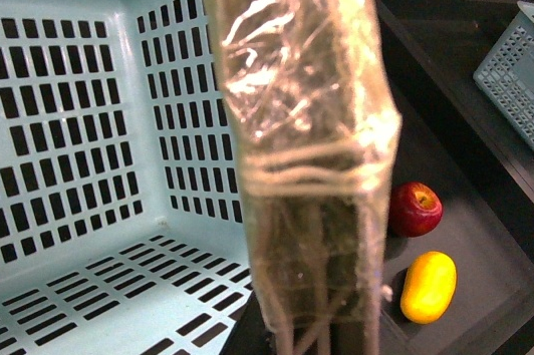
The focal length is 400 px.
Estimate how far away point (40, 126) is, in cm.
28.9
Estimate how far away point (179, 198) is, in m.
0.350
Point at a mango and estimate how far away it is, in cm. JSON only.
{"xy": [428, 287], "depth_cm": 52.5}
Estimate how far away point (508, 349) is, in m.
0.547
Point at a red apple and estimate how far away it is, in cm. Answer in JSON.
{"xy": [416, 209], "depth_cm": 57.1}
